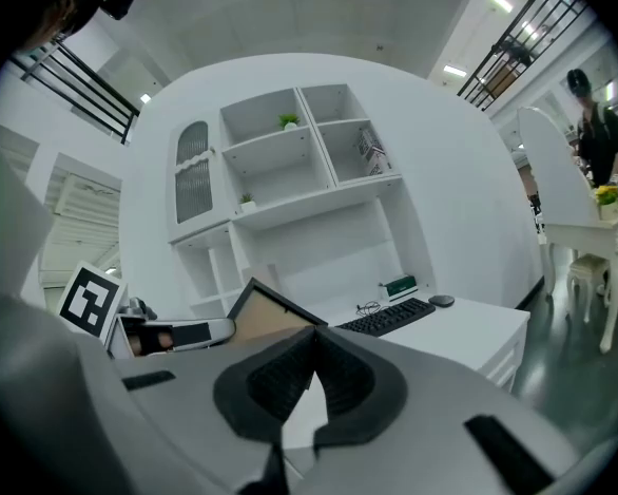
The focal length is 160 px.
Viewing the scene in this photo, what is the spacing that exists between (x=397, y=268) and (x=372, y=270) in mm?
144

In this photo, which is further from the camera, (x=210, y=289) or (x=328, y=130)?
(x=210, y=289)

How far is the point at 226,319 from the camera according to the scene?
17.0 cm

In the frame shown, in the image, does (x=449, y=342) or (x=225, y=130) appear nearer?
(x=449, y=342)

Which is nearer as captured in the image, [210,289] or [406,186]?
[406,186]

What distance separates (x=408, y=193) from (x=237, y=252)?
70.1 centimetres

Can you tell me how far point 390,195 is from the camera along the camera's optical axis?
2.269 ft

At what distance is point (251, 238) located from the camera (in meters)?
0.731

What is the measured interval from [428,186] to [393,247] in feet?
1.429

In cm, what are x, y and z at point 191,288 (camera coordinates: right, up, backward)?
(-49.4, -17.1, -57.5)

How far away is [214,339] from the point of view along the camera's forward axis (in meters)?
0.146

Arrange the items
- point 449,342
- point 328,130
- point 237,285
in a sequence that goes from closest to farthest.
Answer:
point 449,342 < point 328,130 < point 237,285

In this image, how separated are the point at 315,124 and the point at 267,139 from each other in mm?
222

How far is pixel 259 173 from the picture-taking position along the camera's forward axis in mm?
828

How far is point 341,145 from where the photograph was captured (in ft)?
2.499

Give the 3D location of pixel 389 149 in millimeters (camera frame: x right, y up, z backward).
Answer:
(342, 423, -574)

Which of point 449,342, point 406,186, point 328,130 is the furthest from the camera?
point 328,130

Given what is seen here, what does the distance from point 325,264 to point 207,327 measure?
0.688 metres

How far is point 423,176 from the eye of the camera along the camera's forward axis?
0.775 metres

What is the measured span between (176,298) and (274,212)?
33.31 inches

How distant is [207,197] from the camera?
0.554m

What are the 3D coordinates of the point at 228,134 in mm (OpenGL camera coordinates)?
(-436, 604, -702)

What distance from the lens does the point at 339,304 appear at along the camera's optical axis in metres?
0.784
